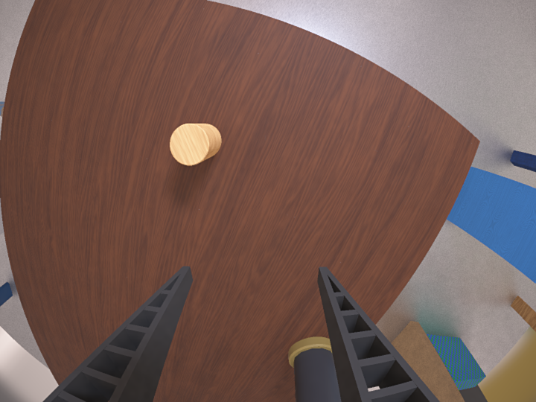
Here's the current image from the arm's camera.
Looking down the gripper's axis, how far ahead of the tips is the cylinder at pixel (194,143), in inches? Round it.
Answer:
5
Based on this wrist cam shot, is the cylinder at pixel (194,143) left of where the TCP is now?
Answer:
Yes.
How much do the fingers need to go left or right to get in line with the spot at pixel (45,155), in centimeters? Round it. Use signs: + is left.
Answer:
37
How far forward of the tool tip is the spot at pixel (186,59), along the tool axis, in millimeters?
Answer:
184
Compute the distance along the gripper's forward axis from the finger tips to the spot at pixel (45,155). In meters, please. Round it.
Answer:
0.18
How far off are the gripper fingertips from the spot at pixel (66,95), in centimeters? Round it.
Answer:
38
